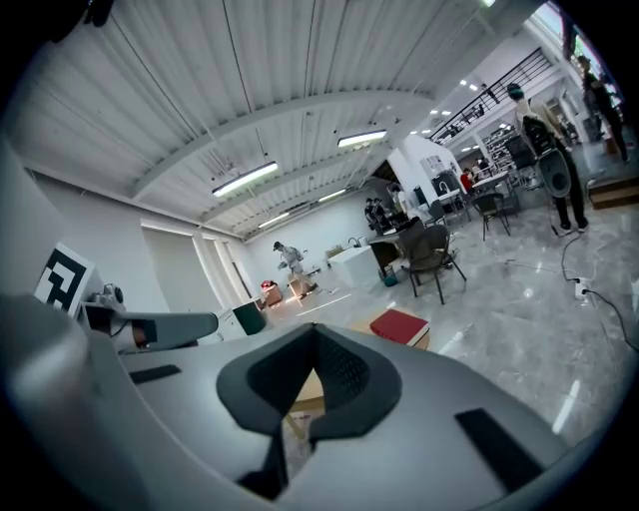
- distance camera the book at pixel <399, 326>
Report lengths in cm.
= 65.5
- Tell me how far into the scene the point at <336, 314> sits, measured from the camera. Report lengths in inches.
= 85.8
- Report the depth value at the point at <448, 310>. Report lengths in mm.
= 1077
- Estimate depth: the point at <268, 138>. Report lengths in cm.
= 201.0
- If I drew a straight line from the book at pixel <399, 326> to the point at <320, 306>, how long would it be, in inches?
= 87.6
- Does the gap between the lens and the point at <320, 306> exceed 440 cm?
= No.
